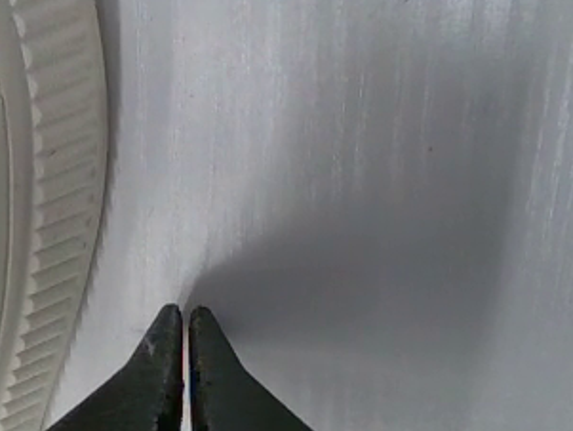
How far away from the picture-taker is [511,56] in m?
0.114

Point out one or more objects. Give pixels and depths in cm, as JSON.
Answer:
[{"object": "ribbed sole", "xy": [16, 63], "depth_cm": 11.6}]

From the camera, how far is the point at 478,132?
0.119m

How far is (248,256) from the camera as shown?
0.457 ft

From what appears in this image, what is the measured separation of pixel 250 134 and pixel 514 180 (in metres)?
0.044

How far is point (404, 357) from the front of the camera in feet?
0.443

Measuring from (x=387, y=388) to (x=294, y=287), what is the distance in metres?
0.025

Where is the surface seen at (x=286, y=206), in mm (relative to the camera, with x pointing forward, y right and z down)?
(134, 0, -1)

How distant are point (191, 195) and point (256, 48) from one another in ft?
0.099

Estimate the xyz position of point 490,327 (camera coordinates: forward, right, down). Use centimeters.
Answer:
(12.8, 3.3, 1.9)

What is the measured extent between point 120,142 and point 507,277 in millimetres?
73

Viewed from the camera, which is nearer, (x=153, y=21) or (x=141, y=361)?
(x=141, y=361)

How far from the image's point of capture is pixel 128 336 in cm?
15.5

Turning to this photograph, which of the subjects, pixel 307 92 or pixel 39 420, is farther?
pixel 39 420

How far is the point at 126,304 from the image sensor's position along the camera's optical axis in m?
0.153

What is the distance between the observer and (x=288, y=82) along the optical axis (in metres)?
0.126

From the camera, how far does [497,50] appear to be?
0.114 metres

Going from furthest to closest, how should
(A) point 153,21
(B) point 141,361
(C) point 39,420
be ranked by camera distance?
(C) point 39,420
(A) point 153,21
(B) point 141,361
